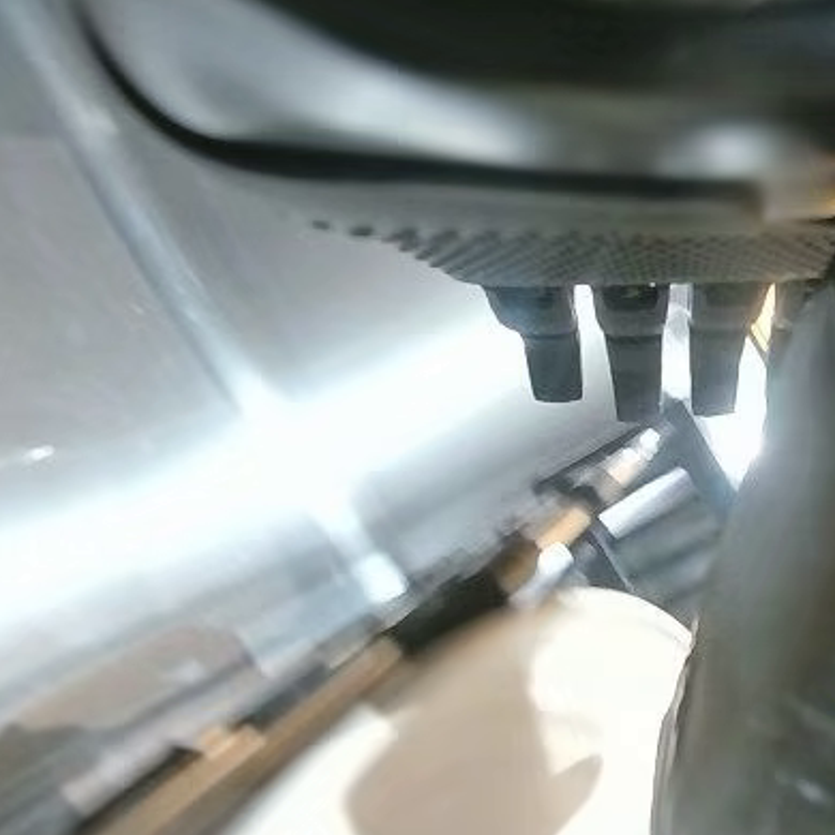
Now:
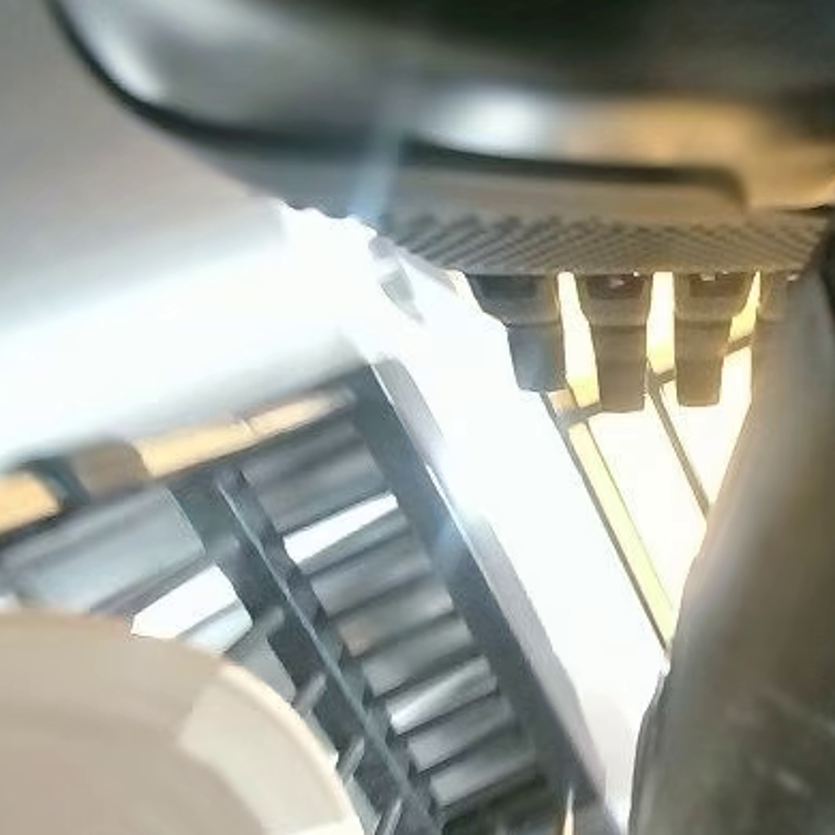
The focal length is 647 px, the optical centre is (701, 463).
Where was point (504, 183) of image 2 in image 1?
on the gripper
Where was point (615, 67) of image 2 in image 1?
on the gripper
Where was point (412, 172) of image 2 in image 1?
on the gripper
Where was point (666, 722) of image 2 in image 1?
on the gripper
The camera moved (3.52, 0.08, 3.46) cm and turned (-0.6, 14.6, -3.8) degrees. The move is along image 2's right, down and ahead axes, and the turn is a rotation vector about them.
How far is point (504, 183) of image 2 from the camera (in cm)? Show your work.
Match in image 1: it moves with the camera, so can't triangulate
Depth ≈ 6.4 cm
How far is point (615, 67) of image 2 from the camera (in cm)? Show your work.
Match in image 1: it moves with the camera, so can't triangulate
Depth ≈ 4.8 cm
